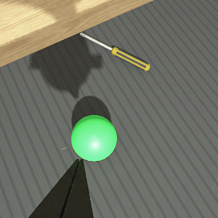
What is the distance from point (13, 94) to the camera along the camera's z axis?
0.884 ft

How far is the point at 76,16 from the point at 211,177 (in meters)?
1.129

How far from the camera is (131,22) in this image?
325mm

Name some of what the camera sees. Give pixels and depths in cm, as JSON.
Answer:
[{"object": "screwdriver", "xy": [122, 54], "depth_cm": 28.8}, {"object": "ball", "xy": [93, 138], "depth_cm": 20.0}]

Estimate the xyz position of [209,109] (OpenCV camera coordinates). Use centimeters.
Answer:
(15.3, 0.1, 28.2)

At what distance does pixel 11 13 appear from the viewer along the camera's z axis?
1.077m

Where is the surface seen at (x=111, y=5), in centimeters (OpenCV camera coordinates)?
(1.5, -65.8, 114.1)

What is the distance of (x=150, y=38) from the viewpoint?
31.6cm

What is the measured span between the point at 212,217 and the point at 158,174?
0.273 ft

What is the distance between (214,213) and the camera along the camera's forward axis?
0.238 m

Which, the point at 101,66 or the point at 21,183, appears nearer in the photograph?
the point at 21,183

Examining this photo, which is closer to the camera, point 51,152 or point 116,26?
point 51,152

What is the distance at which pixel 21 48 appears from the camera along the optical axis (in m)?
1.007

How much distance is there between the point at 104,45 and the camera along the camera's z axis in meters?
0.296

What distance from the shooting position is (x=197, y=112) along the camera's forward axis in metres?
0.279

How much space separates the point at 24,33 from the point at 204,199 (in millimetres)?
1163

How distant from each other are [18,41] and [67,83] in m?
0.943
